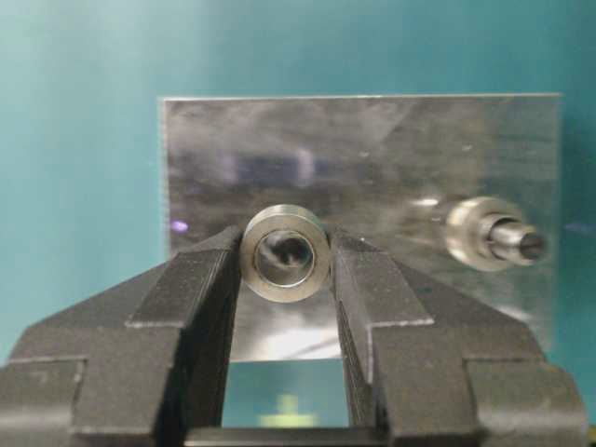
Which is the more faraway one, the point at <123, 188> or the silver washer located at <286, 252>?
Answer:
point at <123, 188>
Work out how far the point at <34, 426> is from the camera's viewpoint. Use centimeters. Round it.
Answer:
8
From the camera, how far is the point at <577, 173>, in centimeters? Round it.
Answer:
26
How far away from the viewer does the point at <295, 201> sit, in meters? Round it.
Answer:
0.22
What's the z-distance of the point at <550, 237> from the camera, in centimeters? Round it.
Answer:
23
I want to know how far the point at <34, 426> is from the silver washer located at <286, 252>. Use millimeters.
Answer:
97
